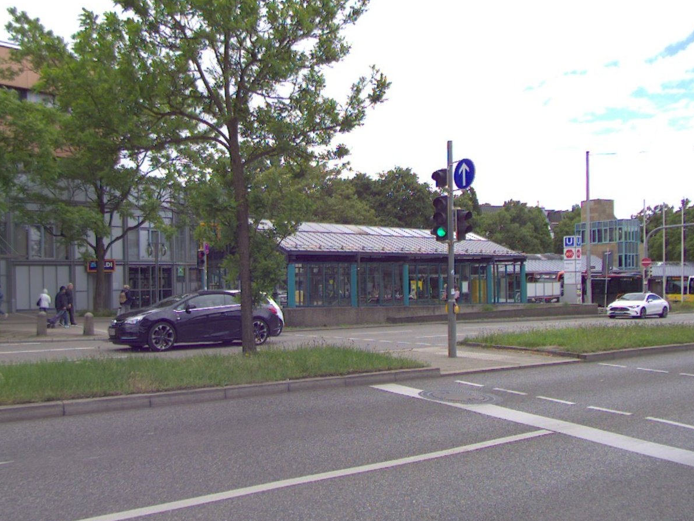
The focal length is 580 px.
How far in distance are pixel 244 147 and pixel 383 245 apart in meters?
18.9

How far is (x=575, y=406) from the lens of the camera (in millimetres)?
7302

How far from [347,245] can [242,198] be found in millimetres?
17140

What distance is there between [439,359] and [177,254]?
3814 centimetres

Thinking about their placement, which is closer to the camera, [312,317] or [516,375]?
[516,375]

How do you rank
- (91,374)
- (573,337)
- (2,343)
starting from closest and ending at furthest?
1. (91,374)
2. (573,337)
3. (2,343)

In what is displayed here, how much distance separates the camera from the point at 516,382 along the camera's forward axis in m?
8.89

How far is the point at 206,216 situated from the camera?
926 centimetres

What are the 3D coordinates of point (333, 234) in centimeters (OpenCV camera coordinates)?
(-69, -118, 2748)

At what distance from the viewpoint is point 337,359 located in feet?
28.9

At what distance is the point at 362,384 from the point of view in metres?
8.39

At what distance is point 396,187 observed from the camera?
2859 inches

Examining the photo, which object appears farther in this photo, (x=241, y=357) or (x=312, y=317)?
(x=312, y=317)

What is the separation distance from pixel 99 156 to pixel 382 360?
16.9 feet

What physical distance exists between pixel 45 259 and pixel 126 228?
532cm

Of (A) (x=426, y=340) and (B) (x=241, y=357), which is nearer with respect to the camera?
(B) (x=241, y=357)

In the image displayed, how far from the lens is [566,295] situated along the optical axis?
129ft

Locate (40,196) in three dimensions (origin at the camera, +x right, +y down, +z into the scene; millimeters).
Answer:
(-17565, -3546, 31319)

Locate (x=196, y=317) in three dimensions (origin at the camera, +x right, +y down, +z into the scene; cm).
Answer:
(-377, 136, 1405)

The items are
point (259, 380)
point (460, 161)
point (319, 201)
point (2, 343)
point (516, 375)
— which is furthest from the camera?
point (319, 201)

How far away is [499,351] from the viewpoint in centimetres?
1218

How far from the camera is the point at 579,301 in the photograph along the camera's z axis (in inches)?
1456

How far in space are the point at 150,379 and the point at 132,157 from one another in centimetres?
302
